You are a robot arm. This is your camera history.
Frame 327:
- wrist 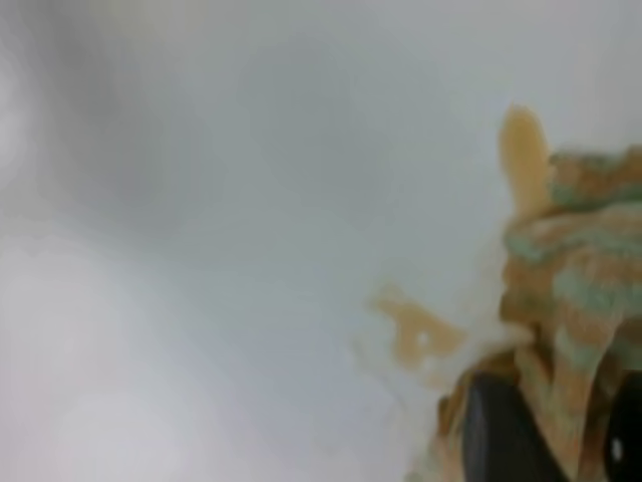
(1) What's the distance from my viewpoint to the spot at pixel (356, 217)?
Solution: 8.2in
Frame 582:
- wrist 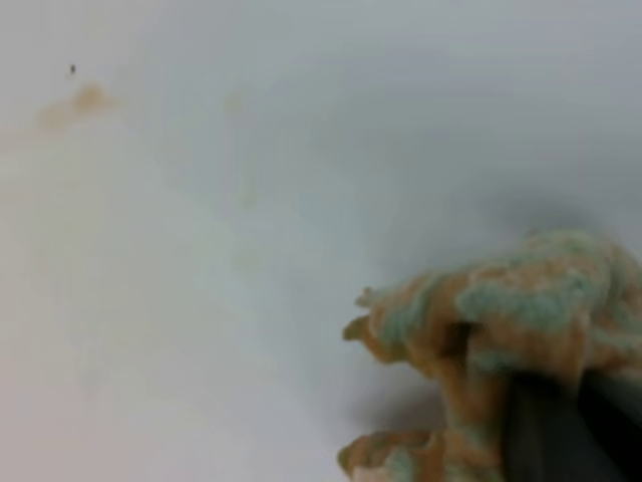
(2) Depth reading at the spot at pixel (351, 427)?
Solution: 8.2in
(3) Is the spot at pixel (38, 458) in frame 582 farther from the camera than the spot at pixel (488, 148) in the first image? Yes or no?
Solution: Yes
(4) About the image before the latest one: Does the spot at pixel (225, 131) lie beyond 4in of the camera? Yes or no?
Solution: Yes
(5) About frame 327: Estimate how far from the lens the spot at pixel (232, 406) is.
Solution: 9.1in
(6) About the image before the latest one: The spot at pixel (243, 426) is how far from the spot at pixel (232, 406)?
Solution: 0.3in
